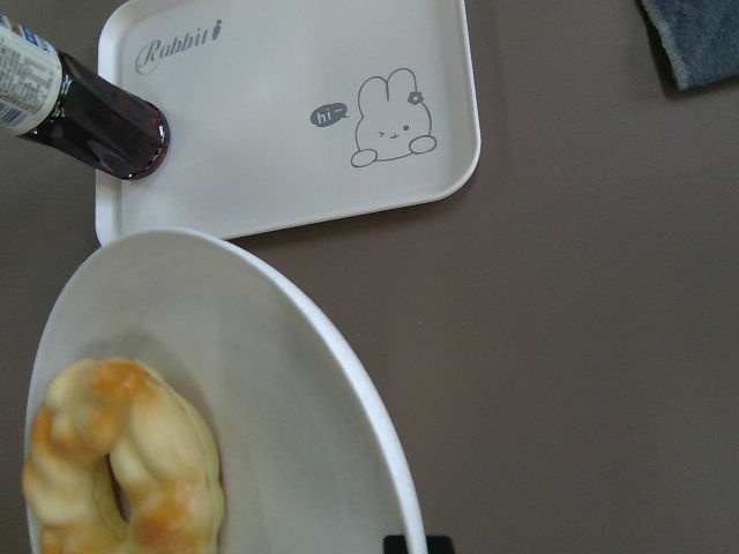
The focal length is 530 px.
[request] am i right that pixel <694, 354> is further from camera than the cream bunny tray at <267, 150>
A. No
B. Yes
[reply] A
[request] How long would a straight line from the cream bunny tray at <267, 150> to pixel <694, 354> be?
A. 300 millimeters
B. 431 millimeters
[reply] A
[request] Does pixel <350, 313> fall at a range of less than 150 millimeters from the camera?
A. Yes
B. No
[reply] B
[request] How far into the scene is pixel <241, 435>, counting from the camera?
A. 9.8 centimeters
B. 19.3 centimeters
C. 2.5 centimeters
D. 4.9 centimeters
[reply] B
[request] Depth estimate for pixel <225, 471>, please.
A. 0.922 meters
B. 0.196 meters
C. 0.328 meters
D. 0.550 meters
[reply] B
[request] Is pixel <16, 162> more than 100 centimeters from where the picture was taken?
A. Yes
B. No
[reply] B
